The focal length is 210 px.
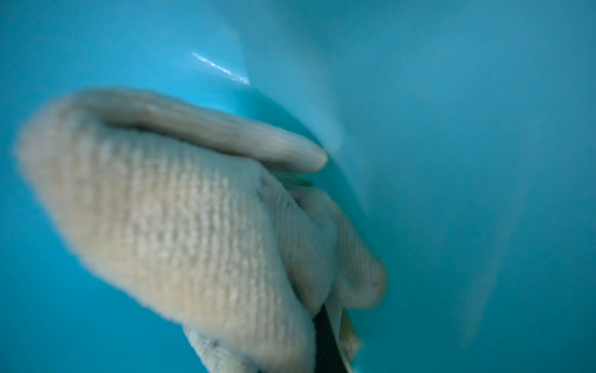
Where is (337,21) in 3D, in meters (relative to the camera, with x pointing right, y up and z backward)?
(0.009, 0.038, -0.053)

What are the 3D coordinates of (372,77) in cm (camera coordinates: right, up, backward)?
(2.0, 2.7, -5.7)

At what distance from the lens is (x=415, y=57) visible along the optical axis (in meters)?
0.051

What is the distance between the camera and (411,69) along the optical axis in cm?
5.2

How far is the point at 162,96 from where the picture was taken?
0.063 metres

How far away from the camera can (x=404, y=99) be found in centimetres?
5.5

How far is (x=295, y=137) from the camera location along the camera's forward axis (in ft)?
0.223

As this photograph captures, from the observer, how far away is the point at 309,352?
6.3 centimetres

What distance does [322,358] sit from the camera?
0.205ft

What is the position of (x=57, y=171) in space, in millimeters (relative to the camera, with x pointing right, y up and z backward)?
(-61, 3, -52)

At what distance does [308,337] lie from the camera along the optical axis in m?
0.064

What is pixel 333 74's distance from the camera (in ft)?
0.205
